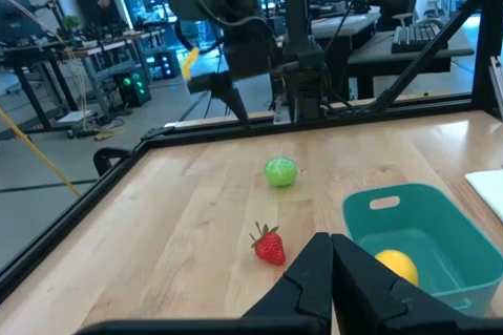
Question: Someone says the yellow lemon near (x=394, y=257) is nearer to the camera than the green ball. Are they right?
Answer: yes

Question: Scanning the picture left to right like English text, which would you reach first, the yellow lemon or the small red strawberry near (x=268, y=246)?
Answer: the small red strawberry

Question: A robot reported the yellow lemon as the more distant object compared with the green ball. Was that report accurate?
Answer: no

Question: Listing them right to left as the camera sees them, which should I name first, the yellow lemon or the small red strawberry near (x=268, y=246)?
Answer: the yellow lemon

